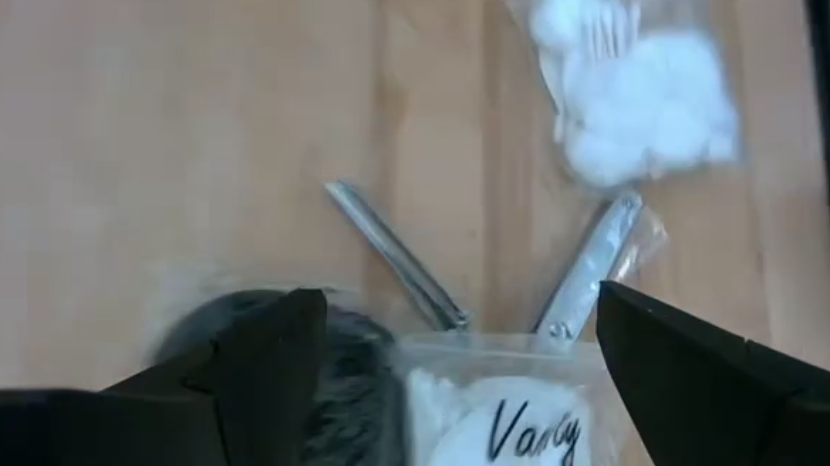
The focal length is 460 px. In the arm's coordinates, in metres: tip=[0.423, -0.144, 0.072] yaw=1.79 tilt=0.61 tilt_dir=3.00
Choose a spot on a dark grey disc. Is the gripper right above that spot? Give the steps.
Dark grey disc: at (338, 381)
Going straight down, the gripper lands at: (401, 304)
Error right in the image ≈ -0.023 m
Error up in the image ≈ -0.027 m
Image right, in the arm's axes = (cos(yaw), sin(yaw)) = (cos(1.79), sin(1.79)) = (-0.217, 0.976)
Image up, in the arm's axes = (-sin(yaw), cos(yaw)) = (-0.976, -0.217)
Move = error right × image right + error up × image up = -0.023 × (-0.217, 0.976) + (-0.027) × (-0.976, -0.217) = (0.031, -0.017) m
Goal = tip + move = (0.423, -0.144) + (0.031, -0.017) = (0.454, -0.161) m
Length of the move = √(0.031² + (-0.017)²) = 0.035 m
Lined up (within 0.02 m)? 0.035 ≥ 0.02, so no
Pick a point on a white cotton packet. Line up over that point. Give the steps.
White cotton packet: at (634, 77)
Going straight down, the gripper lands at: (401, 304)
Error right in the image ≈ 0.092 m
Error up in the image ≈ 0.092 m
Image right, in the arm's axes = (cos(yaw), sin(yaw)) = (cos(1.79), sin(1.79)) = (-0.217, 0.976)
Image up, in the arm's axes = (-sin(yaw), cos(yaw)) = (-0.976, -0.217)
Move = error right × image right + error up × image up = 0.092 × (-0.217, 0.976) + 0.092 × (-0.976, -0.217) = (-0.110, 0.070) m
Goal = tip + move = (0.423, -0.144) + (-0.110, 0.070) = (0.313, -0.074) m
Length of the move = √((-0.110)² + 0.070²) = 0.130 m
Lined up before moving (within 0.02 m)? 0.130 ≥ 0.02, so no
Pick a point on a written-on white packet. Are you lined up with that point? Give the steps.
Written-on white packet: at (506, 418)
Going straight down, the gripper lands at: (401, 304)
Error right in the image ≈ 0.033 m
Error up in the image ≈ -0.039 m
Image right, in the arm's axes = (cos(yaw), sin(yaw)) = (cos(1.79), sin(1.79)) = (-0.217, 0.976)
Image up, in the arm's axes = (-sin(yaw), cos(yaw)) = (-0.976, -0.217)
Move = error right × image right + error up × image up = 0.033 × (-0.217, 0.976) + (-0.039) × (-0.976, -0.217) = (0.031, 0.041) m
Goal = tip + move = (0.423, -0.144) + (0.031, 0.041) = (0.454, -0.103) m
Length of the move = √(0.031² + 0.041²) = 0.051 m
Lined up (within 0.02 m)? 0.051 ≥ 0.02, so no
